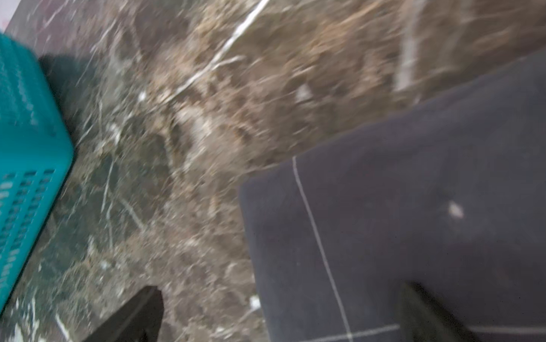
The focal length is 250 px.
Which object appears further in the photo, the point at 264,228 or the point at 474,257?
the point at 264,228

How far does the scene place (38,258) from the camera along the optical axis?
28.7 centimetres

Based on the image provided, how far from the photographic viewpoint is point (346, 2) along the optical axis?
4.68 inches

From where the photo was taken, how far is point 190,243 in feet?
0.548

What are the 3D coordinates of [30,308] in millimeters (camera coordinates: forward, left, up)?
(290, 266, -139)

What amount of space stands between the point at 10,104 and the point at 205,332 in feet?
0.824

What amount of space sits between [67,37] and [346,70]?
1.065 ft

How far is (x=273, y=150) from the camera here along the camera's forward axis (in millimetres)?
137

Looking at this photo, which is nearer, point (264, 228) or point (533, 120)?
point (533, 120)

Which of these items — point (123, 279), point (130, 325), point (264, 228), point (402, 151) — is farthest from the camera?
point (123, 279)

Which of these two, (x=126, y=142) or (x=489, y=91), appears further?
(x=126, y=142)

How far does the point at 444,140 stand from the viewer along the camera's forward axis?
0.314ft

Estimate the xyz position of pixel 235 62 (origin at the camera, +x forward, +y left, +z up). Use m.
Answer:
(0.153, 0.023, 0.062)

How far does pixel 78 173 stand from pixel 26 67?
14.2cm

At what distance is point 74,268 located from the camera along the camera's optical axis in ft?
0.799

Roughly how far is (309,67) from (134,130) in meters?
0.152

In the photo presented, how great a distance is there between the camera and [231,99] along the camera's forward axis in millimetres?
154

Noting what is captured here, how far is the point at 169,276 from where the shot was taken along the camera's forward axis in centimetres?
17.6

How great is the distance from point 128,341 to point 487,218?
0.403ft

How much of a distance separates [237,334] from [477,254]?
12.1cm

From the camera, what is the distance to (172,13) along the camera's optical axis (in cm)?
18.6

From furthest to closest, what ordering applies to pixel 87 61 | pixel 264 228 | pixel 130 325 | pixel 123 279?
pixel 87 61
pixel 123 279
pixel 264 228
pixel 130 325

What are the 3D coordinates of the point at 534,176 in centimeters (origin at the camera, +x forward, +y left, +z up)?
(8.2, -8.6, -0.2)
